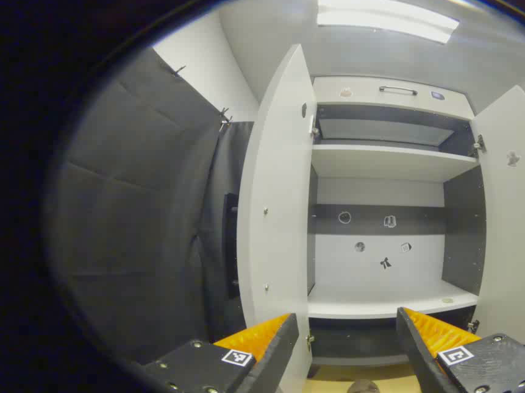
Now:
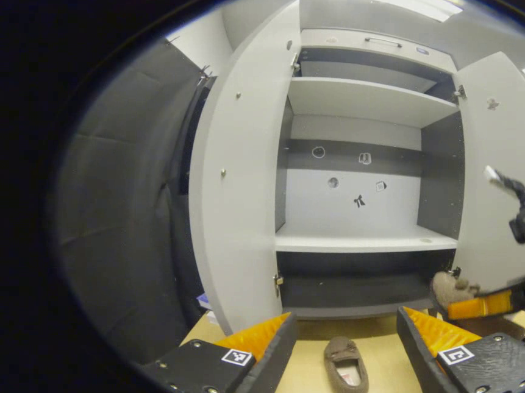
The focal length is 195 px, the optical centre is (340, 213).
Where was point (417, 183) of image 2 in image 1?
[442, 240]
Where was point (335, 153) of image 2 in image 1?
[361, 217]
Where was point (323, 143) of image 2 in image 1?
[348, 208]
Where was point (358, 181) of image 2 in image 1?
[384, 244]
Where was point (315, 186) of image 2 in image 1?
[343, 251]
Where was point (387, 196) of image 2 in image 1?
[412, 257]
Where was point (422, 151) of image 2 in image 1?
[445, 207]
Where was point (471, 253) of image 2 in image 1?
[490, 308]
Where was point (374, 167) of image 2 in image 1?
[399, 229]
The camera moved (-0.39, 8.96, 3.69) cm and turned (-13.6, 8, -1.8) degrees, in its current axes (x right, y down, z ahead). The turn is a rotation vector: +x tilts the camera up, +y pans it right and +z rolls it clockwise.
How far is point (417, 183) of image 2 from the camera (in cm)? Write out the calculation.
In image 1: (442, 240)
Lens distortion: too large to triangulate
Depth by eye: about 71.3 cm
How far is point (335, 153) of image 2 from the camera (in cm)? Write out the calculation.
In image 1: (361, 217)
Lens distortion: too large to triangulate
Depth by eye: about 65.1 cm
